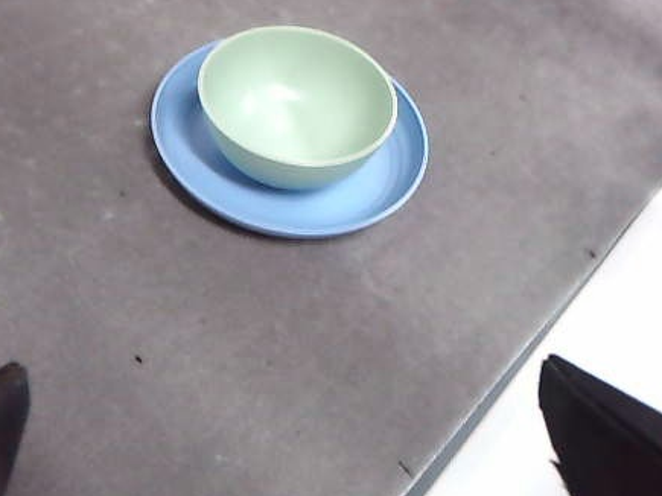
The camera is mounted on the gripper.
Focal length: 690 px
**In this picture, how far from the camera is point <474, 263>? Roughly is fine.**
It's about 48 centimeters away.

**Depth of point <557, 222> from the viewer? Roughly is fine.**
Approximately 52 centimeters.

**point <309, 207> further from lens than point <506, 469>
Answer yes or no.**
Yes

**Estimate how far from the lens point <2, 218> is. Roughly is fine.**
Roughly 43 centimeters from the viewpoint.

